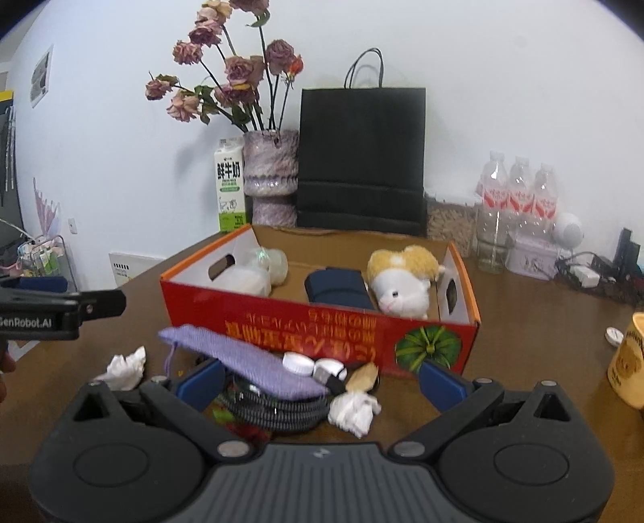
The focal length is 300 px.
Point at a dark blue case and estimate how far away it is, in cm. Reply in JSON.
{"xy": [338, 290], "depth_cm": 33.3}
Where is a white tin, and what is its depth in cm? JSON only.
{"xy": [531, 254], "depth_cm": 47.3}
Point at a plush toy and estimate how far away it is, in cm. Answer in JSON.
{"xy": [401, 284], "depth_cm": 35.0}
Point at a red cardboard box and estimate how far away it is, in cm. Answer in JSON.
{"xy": [322, 326], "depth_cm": 26.4}
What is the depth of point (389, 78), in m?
0.529
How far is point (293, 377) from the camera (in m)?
0.219
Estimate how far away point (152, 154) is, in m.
0.816
